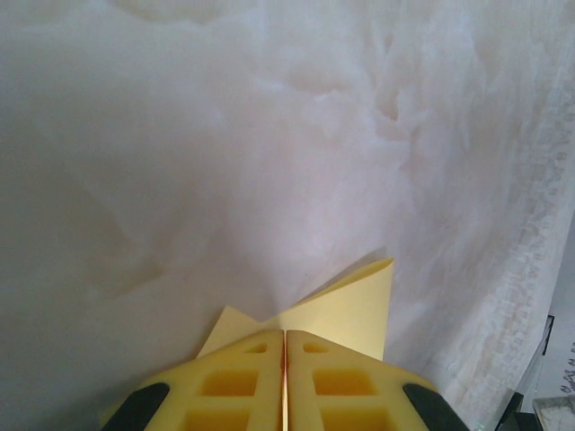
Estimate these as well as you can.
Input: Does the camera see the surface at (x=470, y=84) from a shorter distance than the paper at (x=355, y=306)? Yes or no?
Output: No.
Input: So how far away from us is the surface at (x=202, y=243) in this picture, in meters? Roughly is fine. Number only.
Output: 0.07
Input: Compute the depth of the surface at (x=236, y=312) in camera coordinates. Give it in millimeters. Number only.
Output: 82
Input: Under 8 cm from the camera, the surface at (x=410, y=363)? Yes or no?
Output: No.
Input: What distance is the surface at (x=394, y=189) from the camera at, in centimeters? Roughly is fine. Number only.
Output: 12
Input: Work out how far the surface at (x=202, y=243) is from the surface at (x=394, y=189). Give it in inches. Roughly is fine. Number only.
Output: 3
